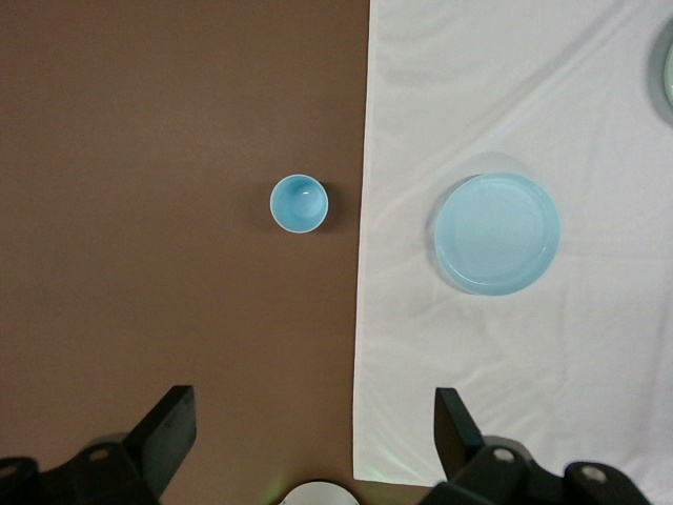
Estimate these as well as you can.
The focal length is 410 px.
Ignore everything else; how wide is the blue plate? Round it. It may not be in the frame, in which case answer 'absent'. Answer: 19 cm
